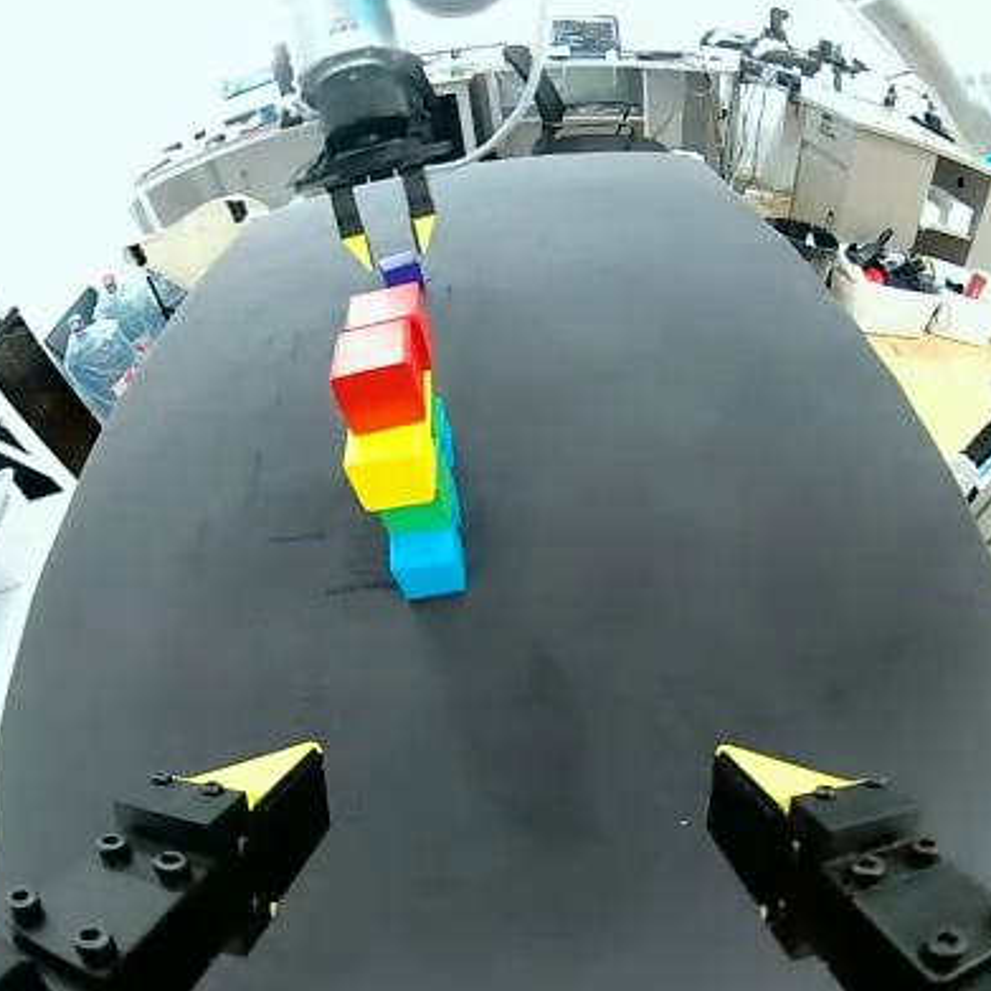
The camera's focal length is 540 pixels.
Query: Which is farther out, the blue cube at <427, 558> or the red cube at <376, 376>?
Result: blue cube
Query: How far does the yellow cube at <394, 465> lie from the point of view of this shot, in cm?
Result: 19.7
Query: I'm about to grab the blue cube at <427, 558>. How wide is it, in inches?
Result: 1.3
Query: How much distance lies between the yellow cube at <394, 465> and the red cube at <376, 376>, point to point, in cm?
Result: 3.5
